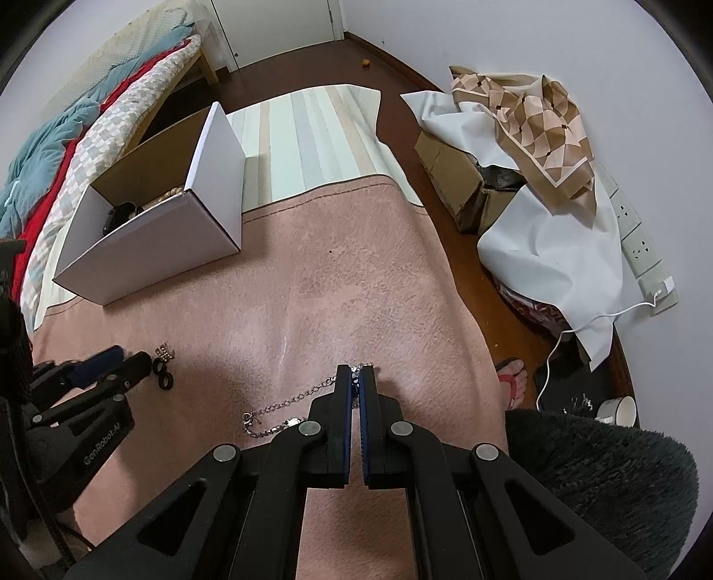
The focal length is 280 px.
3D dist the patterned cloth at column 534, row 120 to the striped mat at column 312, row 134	20.0 in.
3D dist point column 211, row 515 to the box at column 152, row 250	7.0 in.
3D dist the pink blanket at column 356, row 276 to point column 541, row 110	23.3 in.
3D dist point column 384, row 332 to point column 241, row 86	74.1 in.
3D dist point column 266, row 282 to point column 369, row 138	6.5 in.
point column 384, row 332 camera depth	6.2 in.
